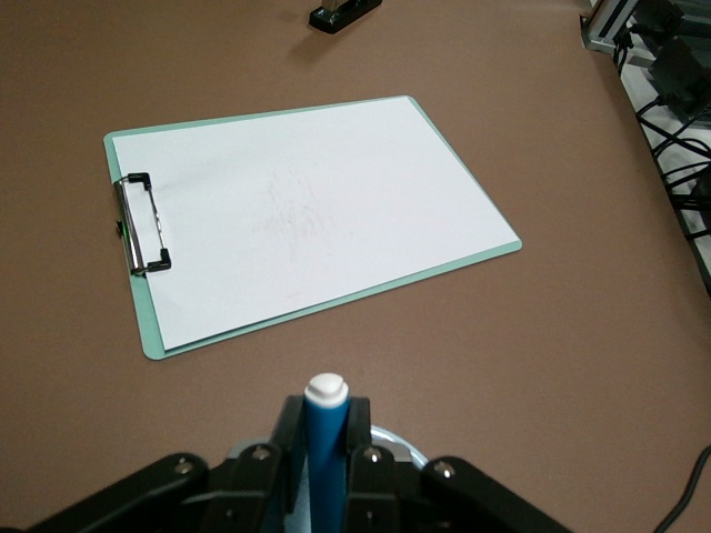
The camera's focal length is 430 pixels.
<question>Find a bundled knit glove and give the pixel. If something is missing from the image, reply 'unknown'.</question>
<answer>unknown</answer>
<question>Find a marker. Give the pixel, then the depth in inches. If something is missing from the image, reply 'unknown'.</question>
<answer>column 324, row 451, 6 inches</answer>
